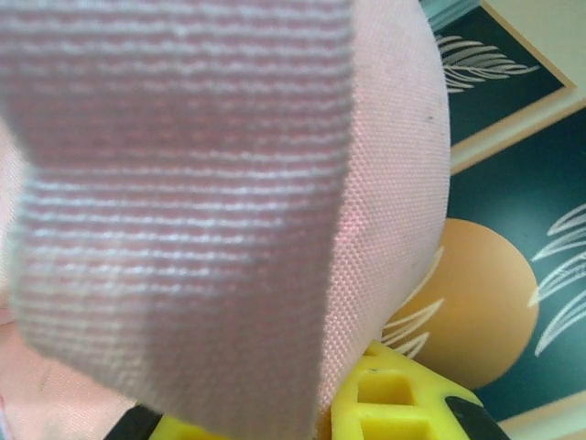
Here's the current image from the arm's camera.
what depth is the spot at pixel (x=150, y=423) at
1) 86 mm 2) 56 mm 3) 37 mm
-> 2) 56 mm
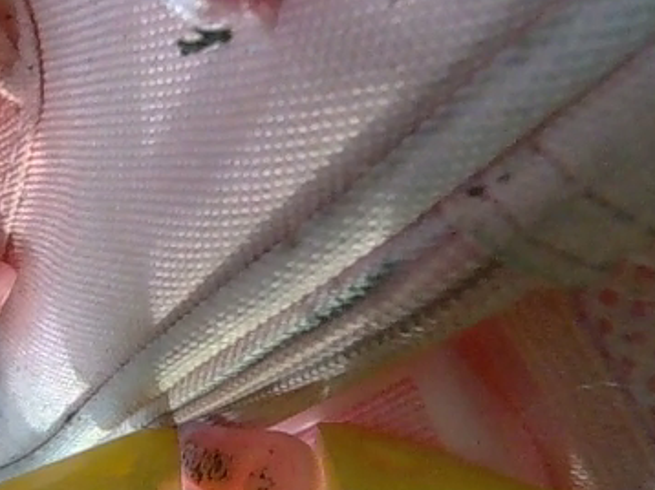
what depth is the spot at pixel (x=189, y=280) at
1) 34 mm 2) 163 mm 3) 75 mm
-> 3) 75 mm
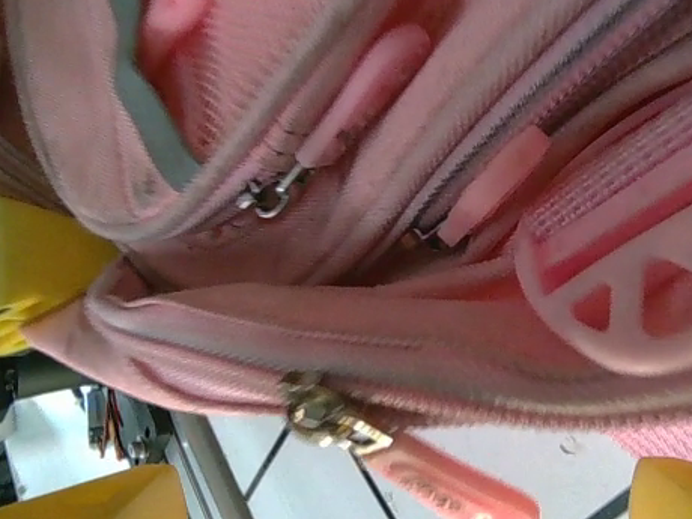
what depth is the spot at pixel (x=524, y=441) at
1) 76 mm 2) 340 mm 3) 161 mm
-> 3) 161 mm
